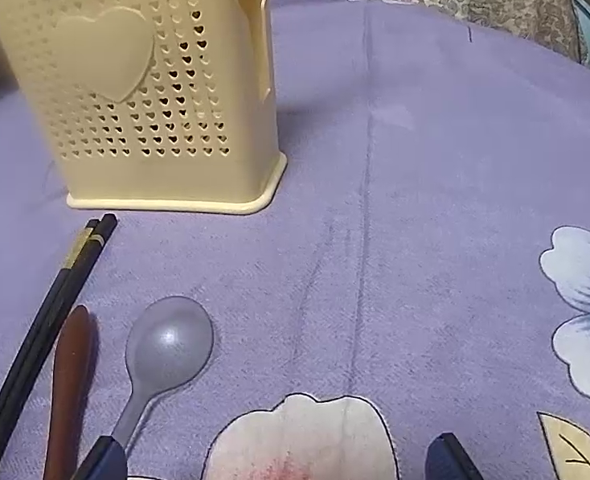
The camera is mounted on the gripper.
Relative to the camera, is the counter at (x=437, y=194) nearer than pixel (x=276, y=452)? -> no
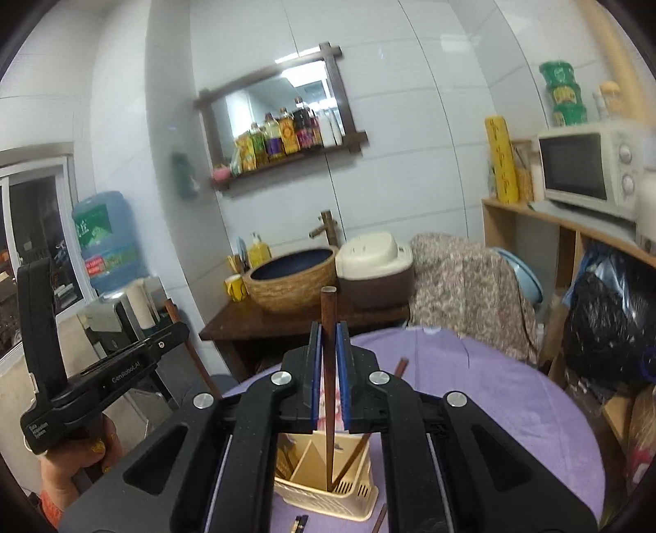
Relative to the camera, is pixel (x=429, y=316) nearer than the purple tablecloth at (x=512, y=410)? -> no
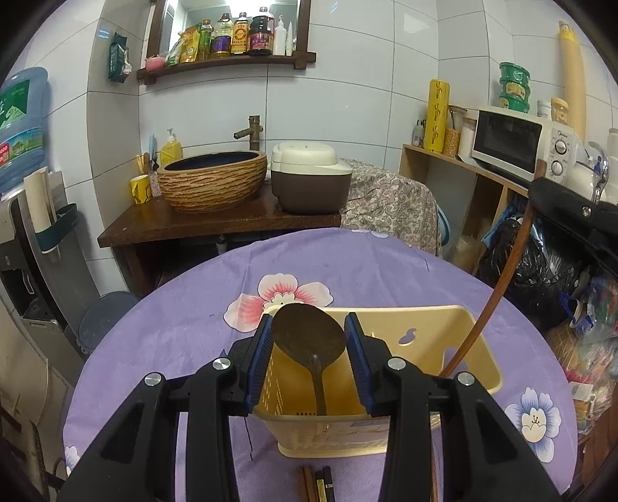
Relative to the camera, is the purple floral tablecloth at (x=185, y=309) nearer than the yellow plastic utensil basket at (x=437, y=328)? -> no
